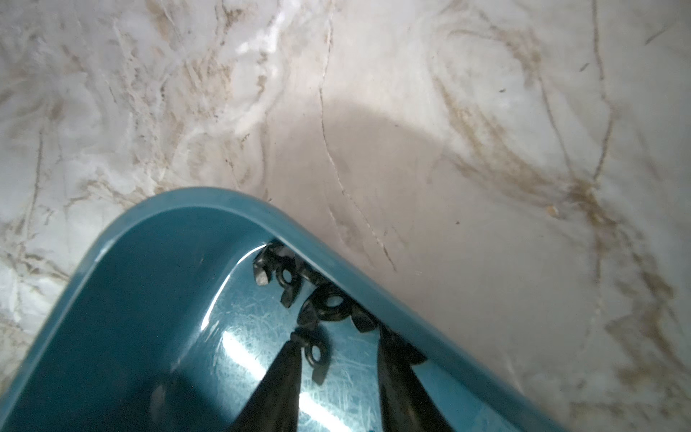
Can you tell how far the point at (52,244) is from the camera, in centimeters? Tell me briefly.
I'd say 16.3 centimeters.

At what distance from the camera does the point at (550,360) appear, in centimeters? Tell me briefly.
Close to 11.0 centimeters.

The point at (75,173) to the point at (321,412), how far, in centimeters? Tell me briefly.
Best guess: 21.0 centimeters.

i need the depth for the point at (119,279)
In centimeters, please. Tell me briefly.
Somewhere near 7.9 centimeters.

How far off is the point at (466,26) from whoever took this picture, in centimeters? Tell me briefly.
12.2 centimeters from the camera.

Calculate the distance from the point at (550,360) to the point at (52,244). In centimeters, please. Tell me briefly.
I get 29.7 centimeters.

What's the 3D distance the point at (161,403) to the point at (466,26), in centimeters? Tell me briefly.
The distance is about 23.8 centimeters.

